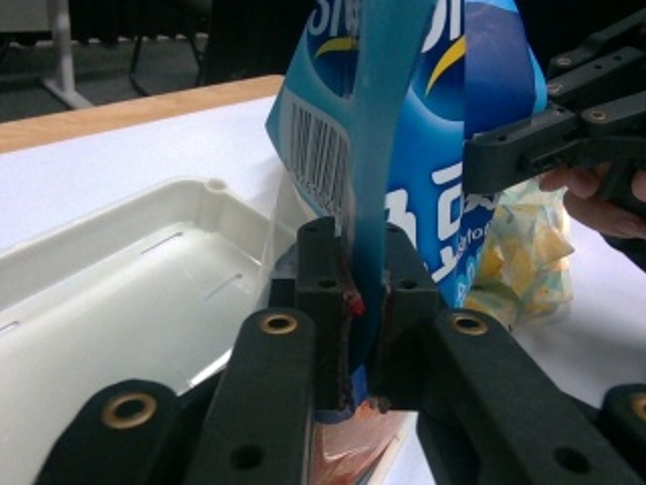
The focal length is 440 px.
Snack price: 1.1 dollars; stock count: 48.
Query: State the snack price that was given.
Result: The snack price is 1.1 dollars.
Query: What's the distance to the tray at (81,304) from the camera position (inches)?
Result: 9.5in
Query: Are the camera and the point at (580,132) less than 3in apart?
Result: no
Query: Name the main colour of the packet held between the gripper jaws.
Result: The packet is mainly blue.
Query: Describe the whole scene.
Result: A black gripper holds a shiny blue packet with a barcode and white lettering above a white table. A pale, shallow tray sits on the left, and a crinkled yellow and white patterned item lies behind the packet on the right. Another black gripper and part of a hand come in from the right side.
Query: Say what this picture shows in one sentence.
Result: A black gripper grasps a blue packet over a white table, beside a shallow off-white tray.
Query: What's the z-distance of the point at (465,269) from the camera (inches)?
Result: 7.1in
Query: Based on this photo, what's the distance between the tray at (81,304) and the point at (9,231) (inches)?
Result: 3.3in
